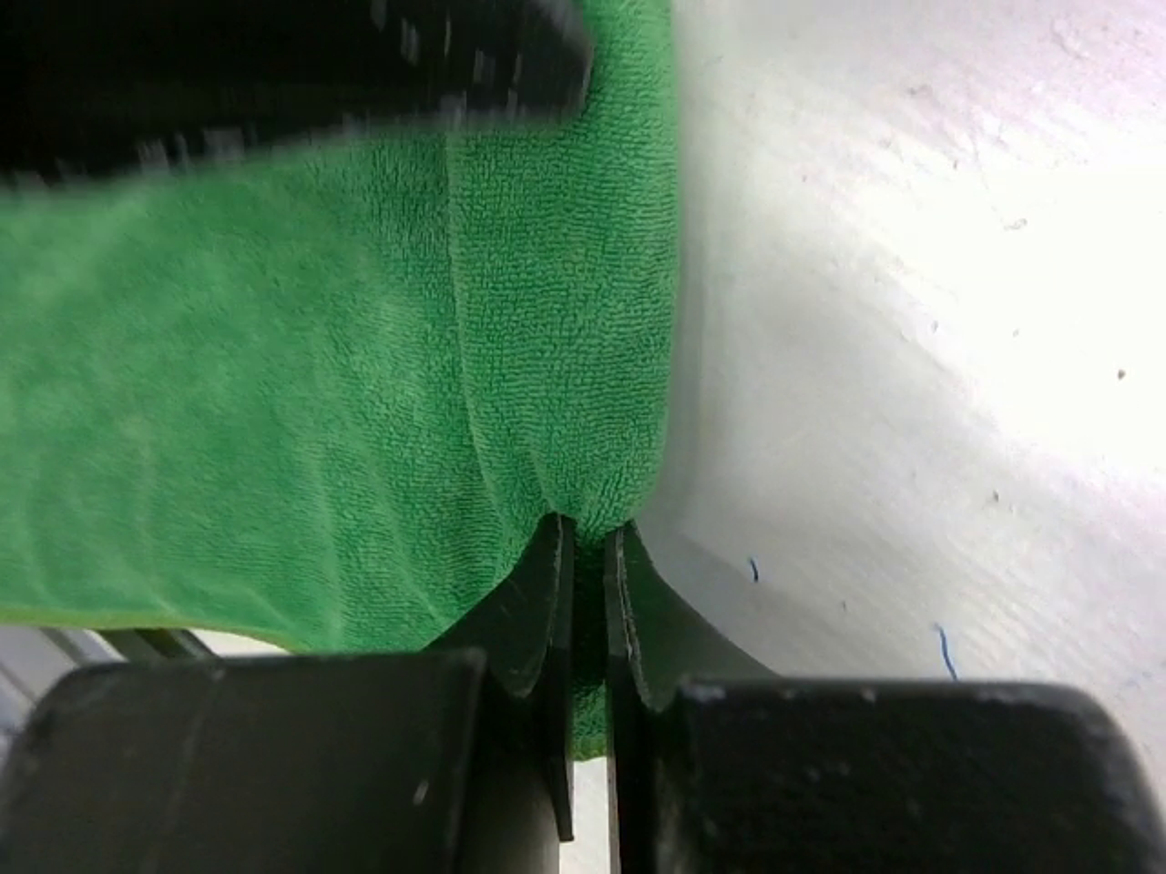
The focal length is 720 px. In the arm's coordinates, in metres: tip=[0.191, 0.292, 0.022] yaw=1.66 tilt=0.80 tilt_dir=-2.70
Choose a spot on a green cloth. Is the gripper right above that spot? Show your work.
Green cloth: at (310, 381)
Spot straight below the gripper: (610, 520)
Offset right in the image: about -0.078 m
Offset up in the image: about 0.030 m
Image right, in the arm's axes = (cos(yaw), sin(yaw)) = (cos(1.66), sin(1.66)) = (-0.089, 0.996)
Image up, in the arm's axes = (-sin(yaw), cos(yaw)) = (-0.996, -0.089)
Move = offset right * image right + offset up * image up = -0.078 * (-0.089, 0.996) + 0.030 * (-0.996, -0.089) = (-0.023, -0.080) m
Goal = tip + move = (0.191, 0.292) + (-0.023, -0.080) = (0.168, 0.212) m
Distance to move = sqrt((-0.023)^2 + (-0.080)^2) = 0.083 m
Lined up (within 0.02 m)? 0.083 >= 0.02, so no
